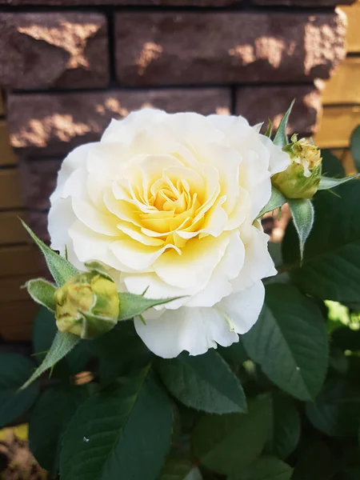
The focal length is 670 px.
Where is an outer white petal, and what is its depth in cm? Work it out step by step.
Location: (186, 331)
Edges: (138, 334), (234, 331)
Span in the image = sqrt((234 - 138)^2 + (334 - 331)^2) = 96 px
True span: about 3.6 cm
Depth = focal length * true span / span in the image = 670 * 3.6 / 96 = 25.1 cm
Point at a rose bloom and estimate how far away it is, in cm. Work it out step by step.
Location: (174, 220)
Edges: (123, 119), (231, 342)
Span in the image = sqrt((231 - 123)^2 + (342 - 119)^2) = 248 px
True span: about 9.7 cm
Depth = focal length * true span / span in the image = 670 * 9.7 / 248 = 26.2 cm
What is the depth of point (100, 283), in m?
0.24
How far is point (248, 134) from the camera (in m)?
0.27
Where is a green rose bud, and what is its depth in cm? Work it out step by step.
Location: (87, 306)
Edges: (60, 330), (113, 282)
Span in the image = sqrt((113 - 60)^2 + (330 - 282)^2) = 72 px
True span: about 2.5 cm
Depth = focal length * true span / span in the image = 670 * 2.5 / 72 = 23.3 cm
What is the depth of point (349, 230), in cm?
34.4
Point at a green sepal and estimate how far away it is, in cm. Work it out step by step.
Location: (54, 260)
Edges: (20, 218), (69, 279)
Span in the image = sqrt((69 - 20)^2 + (279 - 218)^2) = 78 px
True span: about 2.9 cm
Depth = focal length * true span / span in the image = 670 * 2.9 / 78 = 24.9 cm
